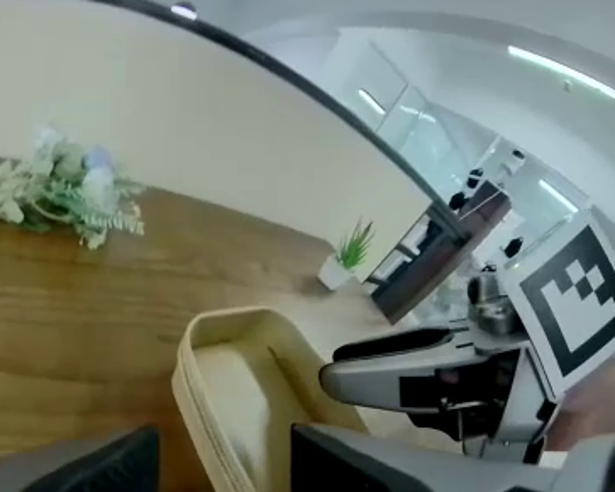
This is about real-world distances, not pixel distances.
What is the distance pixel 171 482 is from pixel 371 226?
0.726 m

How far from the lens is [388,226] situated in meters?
0.785

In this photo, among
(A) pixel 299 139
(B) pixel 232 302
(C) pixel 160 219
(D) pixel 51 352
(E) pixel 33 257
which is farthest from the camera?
(A) pixel 299 139

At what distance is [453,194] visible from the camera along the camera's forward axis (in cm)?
325.8

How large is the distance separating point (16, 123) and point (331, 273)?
579 mm

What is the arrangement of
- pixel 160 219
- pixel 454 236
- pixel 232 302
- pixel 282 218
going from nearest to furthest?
1. pixel 232 302
2. pixel 160 219
3. pixel 282 218
4. pixel 454 236

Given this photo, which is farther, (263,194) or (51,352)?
(263,194)

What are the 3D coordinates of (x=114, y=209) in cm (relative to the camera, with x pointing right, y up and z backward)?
(-19.3, 4.7, -21.7)

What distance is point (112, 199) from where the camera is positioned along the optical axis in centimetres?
21.7

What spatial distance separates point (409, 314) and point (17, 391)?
11.857 ft

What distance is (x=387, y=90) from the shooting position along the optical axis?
3.588m

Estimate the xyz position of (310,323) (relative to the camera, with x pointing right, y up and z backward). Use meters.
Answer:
(0.008, -0.107, -0.356)

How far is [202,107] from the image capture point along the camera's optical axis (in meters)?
0.376

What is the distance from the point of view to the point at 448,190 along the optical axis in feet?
10.872

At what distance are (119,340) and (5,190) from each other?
0.695 ft

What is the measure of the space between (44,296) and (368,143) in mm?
619

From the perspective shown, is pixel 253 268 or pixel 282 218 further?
pixel 282 218

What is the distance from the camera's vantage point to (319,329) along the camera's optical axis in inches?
14.07

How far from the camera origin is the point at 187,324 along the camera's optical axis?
218 millimetres

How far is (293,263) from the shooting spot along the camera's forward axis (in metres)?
0.472

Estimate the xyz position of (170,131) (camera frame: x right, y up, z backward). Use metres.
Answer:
(-0.207, 0.196, -0.369)

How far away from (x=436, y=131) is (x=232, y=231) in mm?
4034
